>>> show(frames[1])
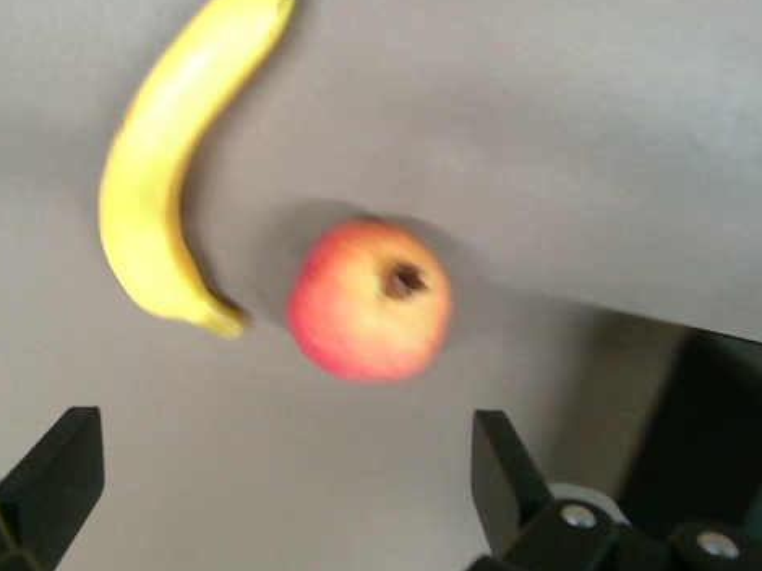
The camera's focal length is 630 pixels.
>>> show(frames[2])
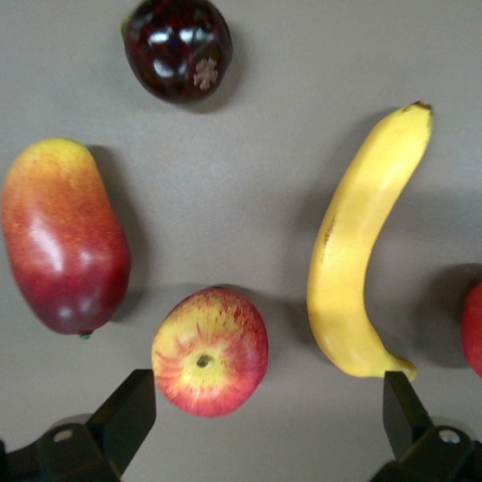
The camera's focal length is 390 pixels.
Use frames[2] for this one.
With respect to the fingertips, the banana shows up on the right side of the frame.
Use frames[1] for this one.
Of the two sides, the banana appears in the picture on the left.
